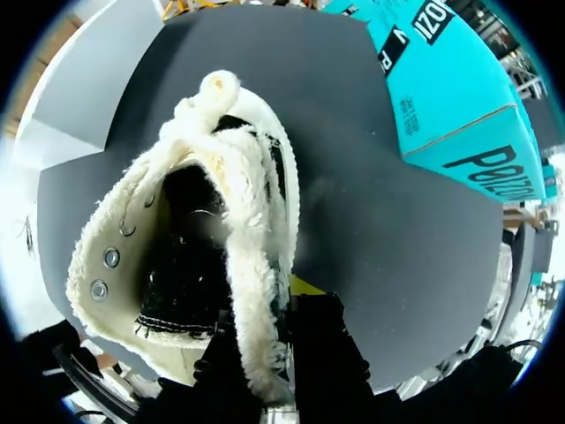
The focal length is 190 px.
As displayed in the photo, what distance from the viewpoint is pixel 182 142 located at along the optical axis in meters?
0.07

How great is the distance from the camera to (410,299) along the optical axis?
0.18 metres

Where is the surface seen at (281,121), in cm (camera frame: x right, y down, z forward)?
(-0.2, -8.8, 17.3)

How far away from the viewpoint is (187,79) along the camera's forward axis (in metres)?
0.17

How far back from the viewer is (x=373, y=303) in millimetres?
173

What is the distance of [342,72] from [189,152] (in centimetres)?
21.5

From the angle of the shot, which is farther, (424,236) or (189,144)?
(424,236)

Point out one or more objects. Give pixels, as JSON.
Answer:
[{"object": "shoe", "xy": [177, 230]}, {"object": "shoebox", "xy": [450, 98]}]

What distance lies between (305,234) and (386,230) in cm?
8.9

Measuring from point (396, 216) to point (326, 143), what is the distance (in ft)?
0.36

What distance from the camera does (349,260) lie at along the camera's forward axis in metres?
0.17

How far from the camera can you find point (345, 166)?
175 mm

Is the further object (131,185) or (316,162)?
(316,162)

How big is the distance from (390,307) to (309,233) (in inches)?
5.54

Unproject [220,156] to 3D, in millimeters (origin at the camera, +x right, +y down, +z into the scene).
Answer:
(-25, -21, 69)

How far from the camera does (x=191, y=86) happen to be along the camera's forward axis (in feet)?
0.55

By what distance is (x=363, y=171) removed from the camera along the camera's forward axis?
17.6 cm
